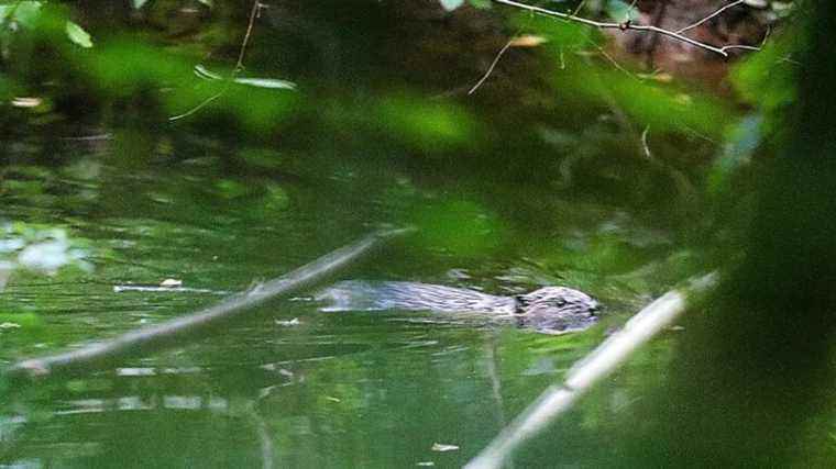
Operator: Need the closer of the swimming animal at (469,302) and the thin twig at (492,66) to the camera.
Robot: The thin twig is closer to the camera.
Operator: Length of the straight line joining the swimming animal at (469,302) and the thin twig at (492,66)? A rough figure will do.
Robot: Approximately 155 cm.
